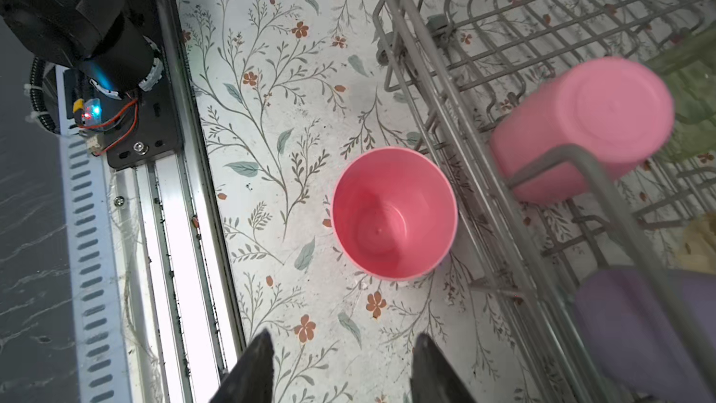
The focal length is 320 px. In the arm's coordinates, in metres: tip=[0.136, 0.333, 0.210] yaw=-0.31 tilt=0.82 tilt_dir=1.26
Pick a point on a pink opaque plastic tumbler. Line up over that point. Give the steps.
Pink opaque plastic tumbler: at (605, 108)
Spot straight below the gripper: (340, 312)
Error right in the picture: about 0.146 m
Error up in the picture: about 0.104 m
Picture right, in the arm's axes = (cos(yaw), sin(yaw)) = (cos(-0.31), sin(-0.31)) = (0.952, -0.305)
Picture up, in the arm's axes = (-sin(yaw), cos(yaw)) = (0.305, 0.952)
Move = error right * picture right + error up * picture up = 0.146 * (0.952, -0.305) + 0.104 * (0.305, 0.952) = (0.171, 0.054) m
Target = tip + move = (0.136, 0.333) + (0.171, 0.054) = (0.307, 0.387) m
Length of the move = sqrt(0.171^2 + 0.054^2) = 0.179 m
Lined up to begin with (within 0.02 m)? 0.179 >= 0.02, so no
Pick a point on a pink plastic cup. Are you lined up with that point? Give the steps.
Pink plastic cup: at (393, 204)
Spot straight below the gripper: (340, 312)
Error right in the picture: about 0.049 m
Error up in the picture: about 0.087 m
Picture right, in the arm's axes = (cos(yaw), sin(yaw)) = (cos(-0.31), sin(-0.31)) = (0.952, -0.305)
Picture up, in the arm's axes = (-sin(yaw), cos(yaw)) = (0.305, 0.952)
Move = error right * picture right + error up * picture up = 0.049 * (0.952, -0.305) + 0.087 * (0.305, 0.952) = (0.073, 0.068) m
Target = tip + move = (0.136, 0.333) + (0.073, 0.068) = (0.209, 0.401) m
Length of the move = sqrt(0.073^2 + 0.068^2) = 0.100 m
Lined up (within 0.02 m)? 0.100 >= 0.02, so no
